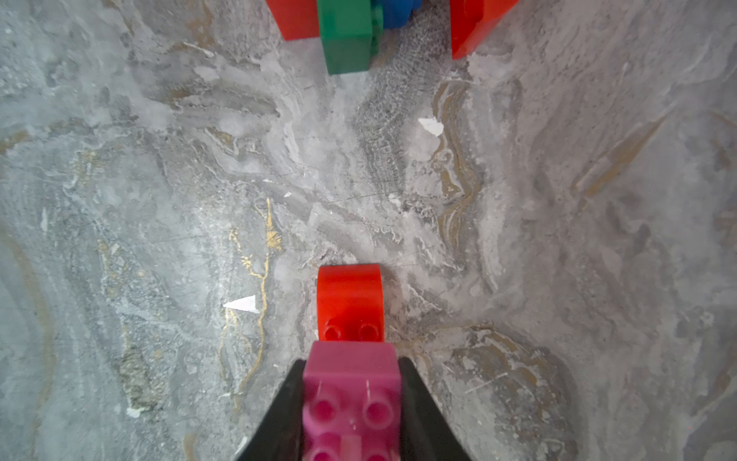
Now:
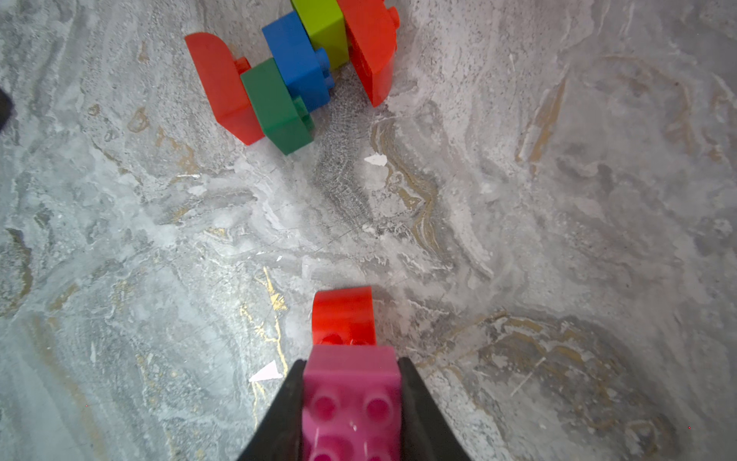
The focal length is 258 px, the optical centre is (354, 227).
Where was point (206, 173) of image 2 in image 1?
[223, 55]
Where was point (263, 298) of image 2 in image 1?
[258, 231]
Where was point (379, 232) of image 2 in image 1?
[404, 207]
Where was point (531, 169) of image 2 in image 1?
[580, 203]
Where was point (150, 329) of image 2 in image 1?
[119, 218]
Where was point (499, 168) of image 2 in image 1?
[552, 188]
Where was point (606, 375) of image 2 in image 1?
[548, 401]
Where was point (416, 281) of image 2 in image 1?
[422, 270]
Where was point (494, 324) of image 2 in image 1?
[477, 333]
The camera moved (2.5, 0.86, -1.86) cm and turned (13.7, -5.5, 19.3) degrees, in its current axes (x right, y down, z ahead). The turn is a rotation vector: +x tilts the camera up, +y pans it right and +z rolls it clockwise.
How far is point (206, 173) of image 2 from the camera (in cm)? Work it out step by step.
Same point in image 1: (223, 55)
Lens distortion: small, but non-square pixels can throw off triangulation
Estimated depth ≈ 16.0 cm
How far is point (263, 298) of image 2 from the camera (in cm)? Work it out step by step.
Same point in image 1: (258, 231)
Lens distortion: small
With the camera's turn undone = (258, 231) rotated by (-13.7, 5.5, -19.3) degrees = (298, 320)
Shift in x = 298 - 263 = 35 px
Pixels from centre = 298 - 354 = -56 px
Depth = (focal length · move right - pixels from centre · move ahead) / shift = (258 · 2.5 - (-56) · (-1.86)) / 35 = (645 - 104.16) / 35 = 540.84 / 35 = 15.5 cm
